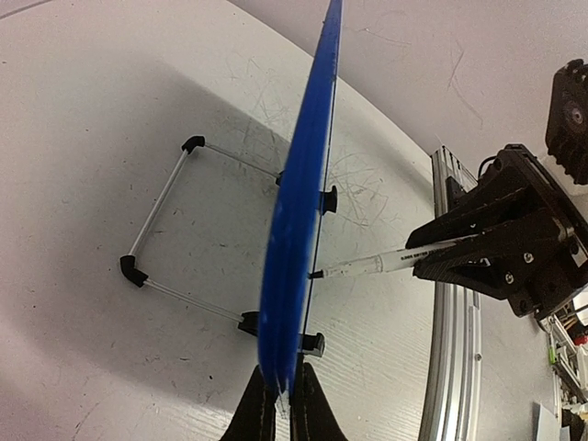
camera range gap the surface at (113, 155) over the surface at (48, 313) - 8.8 centimetres.
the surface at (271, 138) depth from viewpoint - 37.6 centimetres.
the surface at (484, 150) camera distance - 60.6 centimetres.
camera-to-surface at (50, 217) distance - 19.3 centimetres.
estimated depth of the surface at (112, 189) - 23.4 centimetres.
